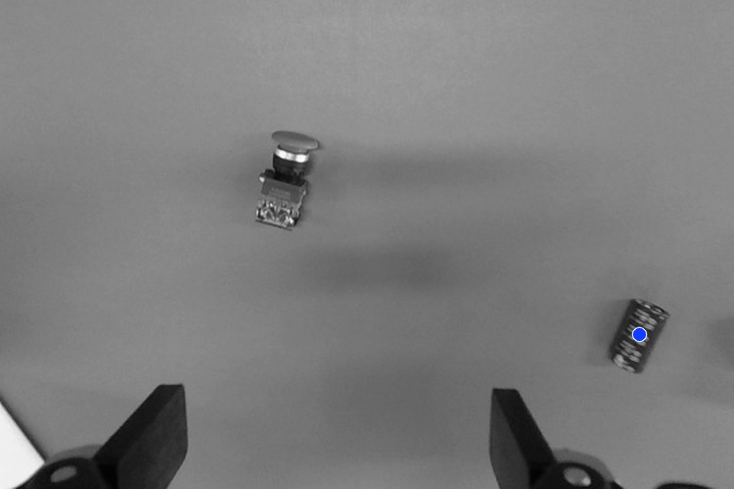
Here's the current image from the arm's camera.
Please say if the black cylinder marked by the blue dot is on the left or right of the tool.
Right.

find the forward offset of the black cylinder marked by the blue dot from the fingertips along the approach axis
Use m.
Around 0.291 m.

